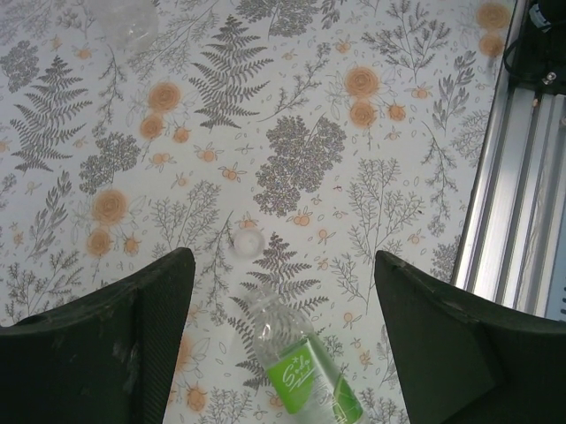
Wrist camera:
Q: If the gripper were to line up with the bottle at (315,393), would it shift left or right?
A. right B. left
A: A.
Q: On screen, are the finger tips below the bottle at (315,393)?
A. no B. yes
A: A.
